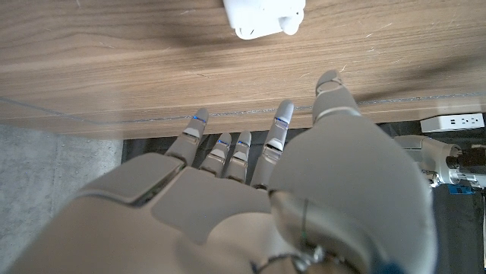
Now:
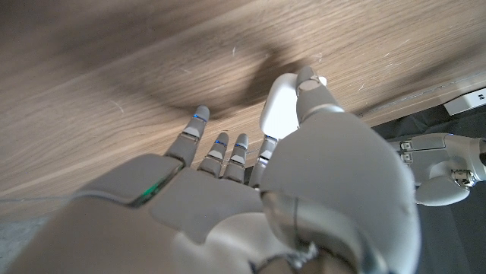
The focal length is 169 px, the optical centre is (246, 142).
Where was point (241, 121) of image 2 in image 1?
[220, 68]
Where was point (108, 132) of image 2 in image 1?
[66, 28]
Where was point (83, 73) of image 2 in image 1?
out of view
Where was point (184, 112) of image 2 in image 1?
[154, 32]
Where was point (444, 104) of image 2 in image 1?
[420, 121]
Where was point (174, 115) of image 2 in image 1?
[142, 32]
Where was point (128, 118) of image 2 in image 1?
[88, 17]
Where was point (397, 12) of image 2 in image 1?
out of view
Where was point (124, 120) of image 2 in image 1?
[83, 18]
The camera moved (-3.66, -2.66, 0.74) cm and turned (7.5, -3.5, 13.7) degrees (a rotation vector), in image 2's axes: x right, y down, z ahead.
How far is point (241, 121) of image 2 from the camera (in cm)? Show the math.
Same point in image 1: (220, 68)
Lens distortion: small, but non-square pixels can throw off triangulation
Estimated depth ≈ 25.2 cm
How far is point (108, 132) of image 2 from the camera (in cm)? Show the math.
Same point in image 1: (66, 28)
Lens distortion: small, but non-square pixels can throw off triangulation
Estimated depth ≈ 17.8 cm
